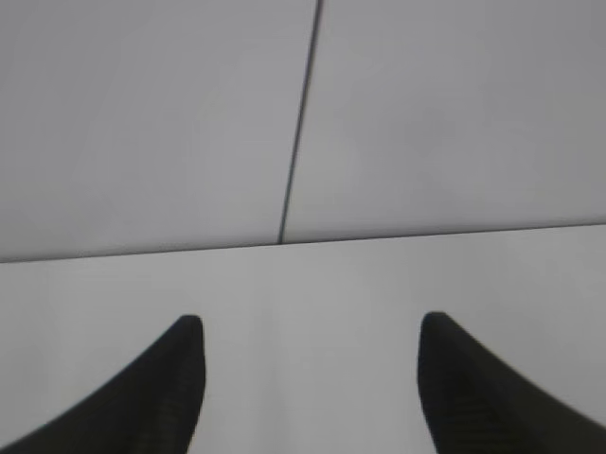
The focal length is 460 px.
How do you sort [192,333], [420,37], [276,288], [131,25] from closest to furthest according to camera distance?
[192,333] → [131,25] → [420,37] → [276,288]

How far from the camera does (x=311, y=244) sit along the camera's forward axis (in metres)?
0.376

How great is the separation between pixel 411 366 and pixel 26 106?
0.280 meters

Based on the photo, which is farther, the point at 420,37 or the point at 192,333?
the point at 420,37

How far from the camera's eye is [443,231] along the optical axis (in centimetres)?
41.2

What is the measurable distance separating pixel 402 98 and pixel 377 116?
0.019 m

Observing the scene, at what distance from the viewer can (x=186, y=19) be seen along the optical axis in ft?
0.714

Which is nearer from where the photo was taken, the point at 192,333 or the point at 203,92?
the point at 192,333

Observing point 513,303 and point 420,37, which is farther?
point 513,303

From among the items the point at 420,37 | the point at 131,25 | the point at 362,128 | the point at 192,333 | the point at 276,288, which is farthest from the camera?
the point at 276,288

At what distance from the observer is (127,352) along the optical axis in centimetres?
30.1

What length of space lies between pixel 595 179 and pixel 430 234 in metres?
0.140

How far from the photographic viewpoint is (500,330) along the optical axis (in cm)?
34.9

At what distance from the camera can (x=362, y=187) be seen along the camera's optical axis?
342 mm

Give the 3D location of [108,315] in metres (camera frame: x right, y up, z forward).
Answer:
(-0.131, -0.070, 0.315)

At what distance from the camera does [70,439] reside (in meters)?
0.069

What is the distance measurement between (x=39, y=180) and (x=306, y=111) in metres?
0.164

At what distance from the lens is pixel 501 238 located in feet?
1.344

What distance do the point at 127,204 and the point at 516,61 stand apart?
0.257 metres

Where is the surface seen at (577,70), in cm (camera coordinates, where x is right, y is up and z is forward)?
(16.8, 8.7, 28.9)

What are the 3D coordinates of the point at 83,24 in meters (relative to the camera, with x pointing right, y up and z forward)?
(-0.099, 0.084, 0.211)

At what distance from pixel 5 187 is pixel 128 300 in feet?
0.341

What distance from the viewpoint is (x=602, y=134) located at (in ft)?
1.128
